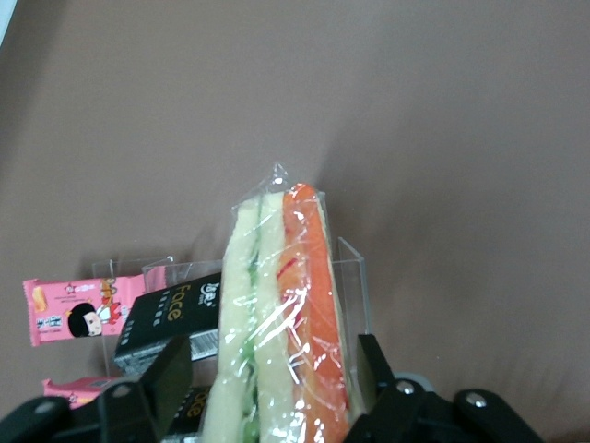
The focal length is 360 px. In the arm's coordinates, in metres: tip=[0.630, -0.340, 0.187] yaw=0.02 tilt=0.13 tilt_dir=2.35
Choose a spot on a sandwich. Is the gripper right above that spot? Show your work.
Sandwich: pixel (281, 314)
Going straight down, the gripper lands at: (276, 344)
Gap right in the image ≈ 0.004 m
Gap up in the image ≈ 0.018 m
Image right, in the arm's axes = (cos(yaw), sin(yaw)) = (cos(0.02), sin(0.02)) = (1.000, 0.020)
Image up, in the arm's axes = (-sin(yaw), cos(yaw)) = (-0.020, 1.000)
Move = gap right * image right + gap up * image up = 0.004 * (1.000, 0.020) + 0.018 * (-0.020, 1.000) = (0.004, 0.018) m
New position = tip + move = (0.630, -0.340) + (0.004, 0.018) = (0.634, -0.322) m
Length of the move = sqrt(0.004^2 + 0.018^2) = 0.018 m
Lined up (within 0.02 m)? 0.018 < 0.02, so yes
